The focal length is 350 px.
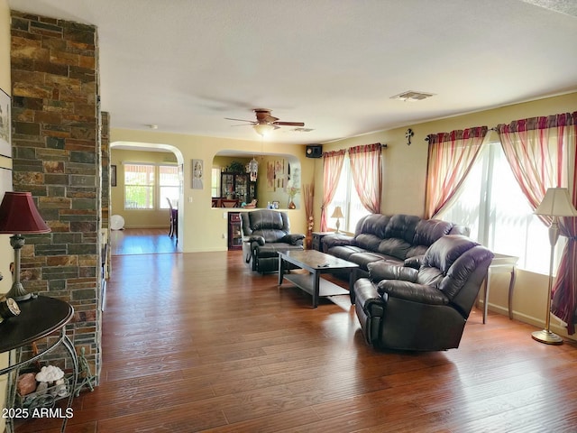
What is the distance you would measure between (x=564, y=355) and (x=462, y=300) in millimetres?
1185

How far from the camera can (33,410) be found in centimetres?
224

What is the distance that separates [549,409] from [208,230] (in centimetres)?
673

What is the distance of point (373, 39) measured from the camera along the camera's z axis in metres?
2.65

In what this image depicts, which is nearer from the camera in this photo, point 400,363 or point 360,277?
point 400,363

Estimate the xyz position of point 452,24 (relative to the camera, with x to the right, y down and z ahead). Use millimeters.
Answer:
(1104, -1293, 2385)

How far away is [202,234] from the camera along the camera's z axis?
7977 mm

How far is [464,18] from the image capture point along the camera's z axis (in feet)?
7.53

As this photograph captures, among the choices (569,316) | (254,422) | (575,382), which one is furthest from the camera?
(569,316)

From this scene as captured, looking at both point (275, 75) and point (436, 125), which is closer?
point (275, 75)

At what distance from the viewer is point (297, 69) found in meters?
3.38

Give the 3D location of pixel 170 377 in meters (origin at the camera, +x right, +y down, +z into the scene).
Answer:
(-0.90, 1.23, 2.70)

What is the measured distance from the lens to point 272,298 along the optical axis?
474 centimetres

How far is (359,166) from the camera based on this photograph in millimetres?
7152

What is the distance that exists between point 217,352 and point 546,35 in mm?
3553

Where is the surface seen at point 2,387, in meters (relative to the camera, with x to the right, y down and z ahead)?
(-1.66, 0.99, 2.05)

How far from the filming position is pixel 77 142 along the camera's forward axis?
2.47m

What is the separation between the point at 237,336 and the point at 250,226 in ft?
11.2

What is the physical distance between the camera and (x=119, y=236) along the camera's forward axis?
980 cm

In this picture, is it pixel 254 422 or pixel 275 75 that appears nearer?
pixel 254 422

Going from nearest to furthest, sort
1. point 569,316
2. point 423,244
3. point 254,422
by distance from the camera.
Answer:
1. point 254,422
2. point 569,316
3. point 423,244

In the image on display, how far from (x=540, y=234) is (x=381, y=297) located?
234 cm

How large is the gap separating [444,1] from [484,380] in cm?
274
